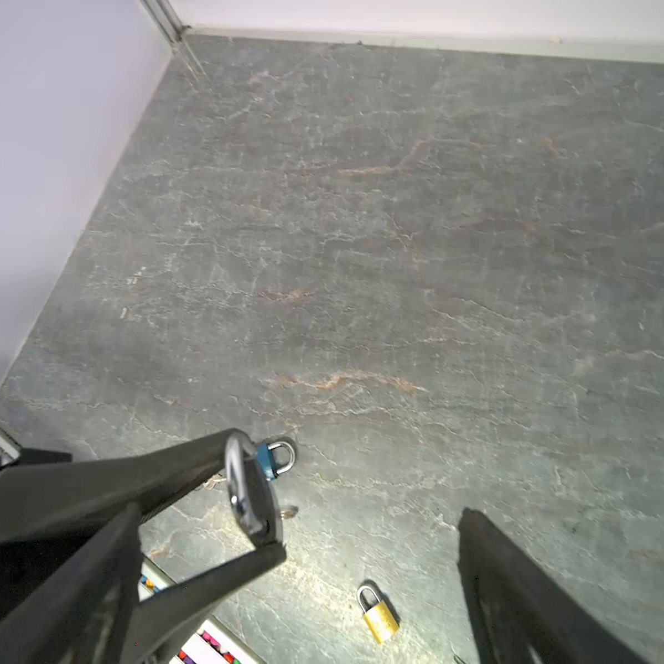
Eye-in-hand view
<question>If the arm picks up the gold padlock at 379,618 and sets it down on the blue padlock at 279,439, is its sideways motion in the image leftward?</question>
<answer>yes</answer>
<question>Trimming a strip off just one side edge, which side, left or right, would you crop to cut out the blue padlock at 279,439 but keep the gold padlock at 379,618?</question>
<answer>left</answer>
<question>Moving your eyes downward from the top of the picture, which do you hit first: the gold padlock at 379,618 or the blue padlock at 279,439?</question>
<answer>the blue padlock</answer>
